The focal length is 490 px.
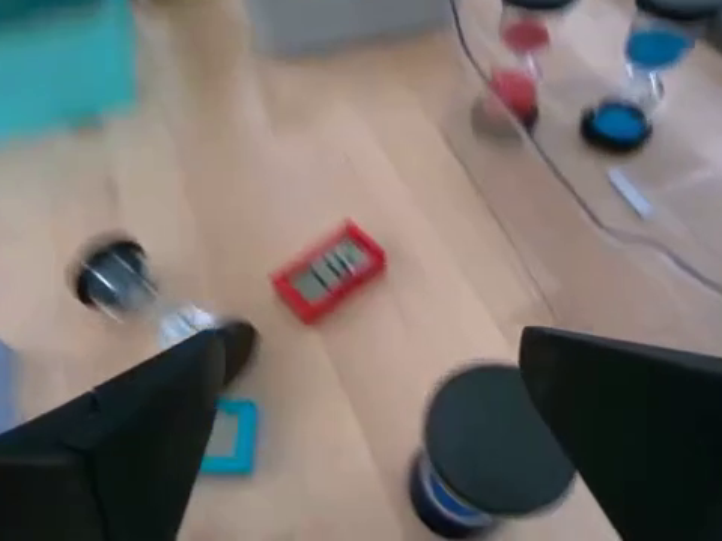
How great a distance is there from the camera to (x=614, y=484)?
0.08m

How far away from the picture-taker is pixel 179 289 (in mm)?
296

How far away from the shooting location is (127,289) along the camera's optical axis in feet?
0.87

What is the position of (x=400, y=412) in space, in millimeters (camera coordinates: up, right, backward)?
(-73, 20, -253)

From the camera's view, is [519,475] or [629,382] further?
[519,475]

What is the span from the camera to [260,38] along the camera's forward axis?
0.41m

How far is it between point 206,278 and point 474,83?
259 millimetres

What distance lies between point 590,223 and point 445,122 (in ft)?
0.41

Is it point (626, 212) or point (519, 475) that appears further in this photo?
point (626, 212)

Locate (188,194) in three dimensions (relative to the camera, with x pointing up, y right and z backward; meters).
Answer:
(0.054, -0.122, -0.338)

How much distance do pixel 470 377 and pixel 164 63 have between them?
0.40 metres

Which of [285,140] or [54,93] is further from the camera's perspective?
[54,93]

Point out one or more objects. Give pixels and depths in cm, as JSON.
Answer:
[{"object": "red timer", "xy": [330, 271], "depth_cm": 28.7}, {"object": "hourglass", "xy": [492, 450], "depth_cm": 14.7}]

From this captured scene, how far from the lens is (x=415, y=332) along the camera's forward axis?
0.909ft

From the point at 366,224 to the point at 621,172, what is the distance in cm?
17.6

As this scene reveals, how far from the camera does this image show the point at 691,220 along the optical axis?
313 mm

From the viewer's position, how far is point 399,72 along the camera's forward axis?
402 mm

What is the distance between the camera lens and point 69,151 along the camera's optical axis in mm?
366
